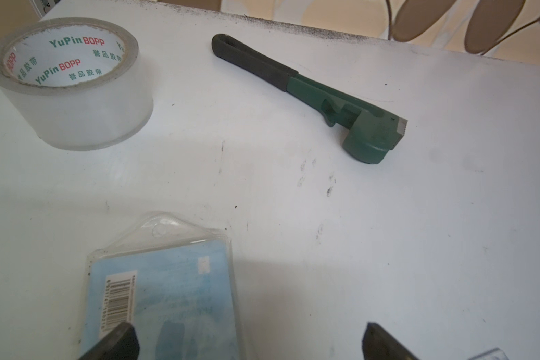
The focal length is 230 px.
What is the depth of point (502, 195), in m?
0.21
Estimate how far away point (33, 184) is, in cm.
16.4
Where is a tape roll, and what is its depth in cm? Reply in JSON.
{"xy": [64, 67], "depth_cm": 20.3}
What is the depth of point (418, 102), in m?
0.27
